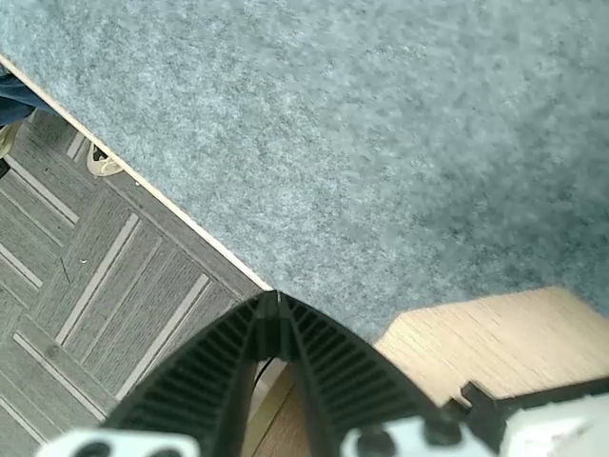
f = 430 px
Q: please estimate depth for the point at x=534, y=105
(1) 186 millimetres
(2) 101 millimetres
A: 1
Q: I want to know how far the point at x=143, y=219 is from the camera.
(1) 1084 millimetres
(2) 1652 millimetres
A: 1
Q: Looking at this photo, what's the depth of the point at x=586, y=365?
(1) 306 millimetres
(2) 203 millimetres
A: 2
